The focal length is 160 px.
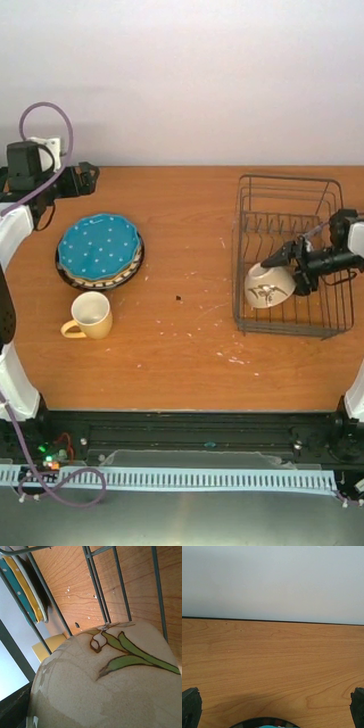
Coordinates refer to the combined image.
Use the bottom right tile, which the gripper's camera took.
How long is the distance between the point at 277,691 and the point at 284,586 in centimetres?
20.9

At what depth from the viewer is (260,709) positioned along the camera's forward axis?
0.277 m

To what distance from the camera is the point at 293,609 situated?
394mm

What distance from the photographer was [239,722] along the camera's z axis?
23.1cm

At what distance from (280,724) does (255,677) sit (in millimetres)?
96

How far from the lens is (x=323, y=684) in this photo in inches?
13.54

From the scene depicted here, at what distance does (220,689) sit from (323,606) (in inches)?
12.03

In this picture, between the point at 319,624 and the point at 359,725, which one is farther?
the point at 319,624

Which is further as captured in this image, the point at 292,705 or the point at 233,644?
the point at 233,644

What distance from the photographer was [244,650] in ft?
1.088

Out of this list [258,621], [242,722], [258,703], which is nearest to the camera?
[242,722]

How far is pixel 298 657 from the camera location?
14.29 inches

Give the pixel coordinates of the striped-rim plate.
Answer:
(261, 723)

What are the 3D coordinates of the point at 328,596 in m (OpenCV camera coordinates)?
(0.130, -0.095, 0.376)

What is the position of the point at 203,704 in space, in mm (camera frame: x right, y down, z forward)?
(-112, 109, 254)

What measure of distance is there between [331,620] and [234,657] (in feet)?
0.988

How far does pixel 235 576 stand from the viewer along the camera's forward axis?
0.286 m

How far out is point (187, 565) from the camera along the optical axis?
253 millimetres
